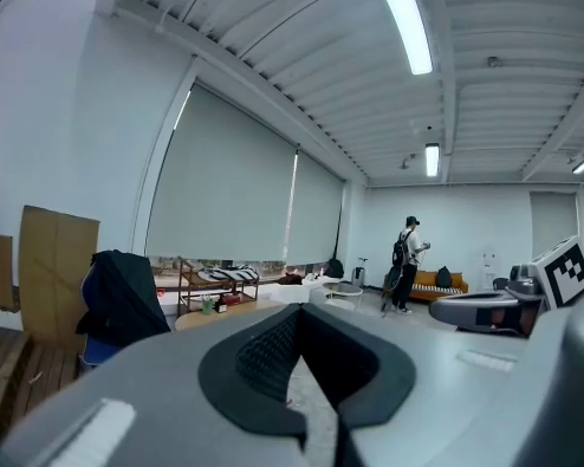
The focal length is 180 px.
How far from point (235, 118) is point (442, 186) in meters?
4.59

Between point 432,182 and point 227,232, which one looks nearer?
point 227,232

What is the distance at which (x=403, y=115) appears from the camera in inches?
74.19

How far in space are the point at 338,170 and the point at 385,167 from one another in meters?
1.16

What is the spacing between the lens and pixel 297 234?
2.84 metres

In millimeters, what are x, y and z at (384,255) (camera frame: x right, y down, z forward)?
(2332, 599, 4185)

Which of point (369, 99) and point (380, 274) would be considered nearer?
point (369, 99)

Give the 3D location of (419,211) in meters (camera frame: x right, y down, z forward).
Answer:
(3.085, -0.497, 3.734)

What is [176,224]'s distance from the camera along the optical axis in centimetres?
149.7

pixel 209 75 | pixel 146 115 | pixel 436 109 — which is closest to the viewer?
pixel 146 115

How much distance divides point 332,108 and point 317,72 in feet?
2.09

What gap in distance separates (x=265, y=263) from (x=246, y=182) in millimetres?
1155

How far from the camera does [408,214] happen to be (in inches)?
153.33

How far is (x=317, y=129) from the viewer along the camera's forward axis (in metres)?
2.54

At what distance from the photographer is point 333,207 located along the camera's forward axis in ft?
12.20

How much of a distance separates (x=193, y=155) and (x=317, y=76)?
1.63m

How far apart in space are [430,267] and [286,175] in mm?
3785

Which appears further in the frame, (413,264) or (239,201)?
(413,264)

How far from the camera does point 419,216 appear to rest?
372.6 cm

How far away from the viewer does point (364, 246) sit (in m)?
4.54

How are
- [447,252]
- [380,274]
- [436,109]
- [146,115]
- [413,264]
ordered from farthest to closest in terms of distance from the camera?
1. [380,274]
2. [447,252]
3. [413,264]
4. [436,109]
5. [146,115]

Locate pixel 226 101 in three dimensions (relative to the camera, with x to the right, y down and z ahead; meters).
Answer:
(-0.767, -1.499, 1.656)

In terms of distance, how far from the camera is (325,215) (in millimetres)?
3481
